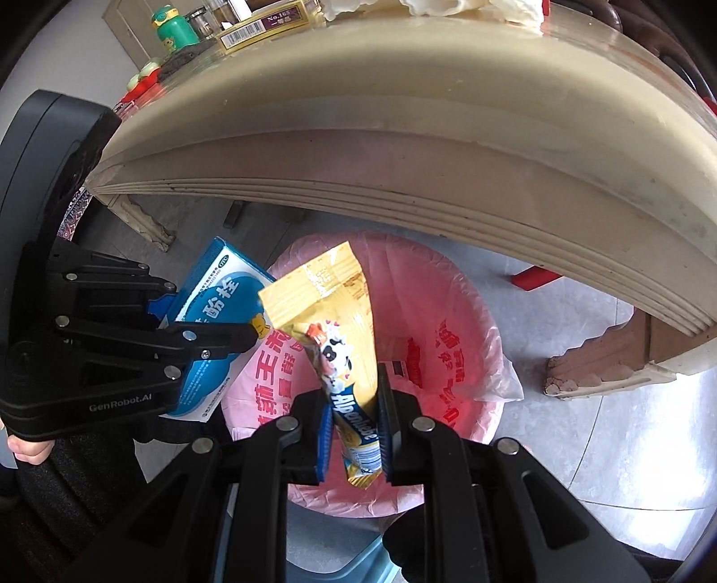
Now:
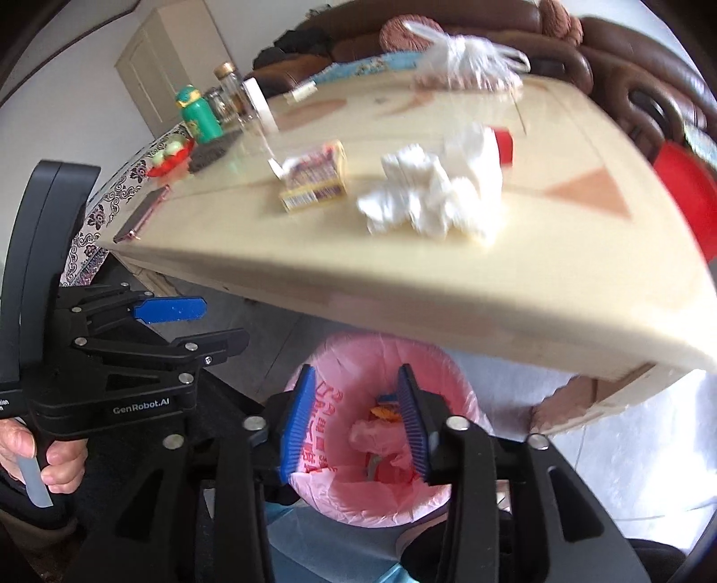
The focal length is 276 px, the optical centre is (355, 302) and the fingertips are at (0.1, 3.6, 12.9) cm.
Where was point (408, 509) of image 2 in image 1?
[391, 497]
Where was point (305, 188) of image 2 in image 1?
[250, 17]
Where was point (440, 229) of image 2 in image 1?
[449, 8]
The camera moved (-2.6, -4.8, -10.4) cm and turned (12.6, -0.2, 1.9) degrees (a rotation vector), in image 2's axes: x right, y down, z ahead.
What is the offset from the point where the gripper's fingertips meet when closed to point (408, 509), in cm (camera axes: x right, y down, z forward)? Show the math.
In image 1: (391, 497)
Lens distortion: too large to triangulate
Estimated depth ≈ 23.9 cm
Right of the camera ≈ 5.9 cm
Down from the camera ≈ 22.9 cm
From the fingertips = (right, down, depth) - fingertips = (5.9, 22.9, 23.9) - (0.1, 3.6, 12.9) = (5.8, 19.3, 11.0) cm
Between the fingers? no
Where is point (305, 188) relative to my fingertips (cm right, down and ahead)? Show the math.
In image 1: (250, 17)
Lens distortion: too large to triangulate
Estimated depth ≈ 22.9 cm
Right of the camera ≈ -4.4 cm
Down from the camera ≈ -10.2 cm
From the fingertips = (right, down, depth) - fingertips = (-4.4, -10.2, 22.9) - (0.1, 3.6, 12.9) = (-4.5, -13.8, 10.0) cm
Between the fingers? no
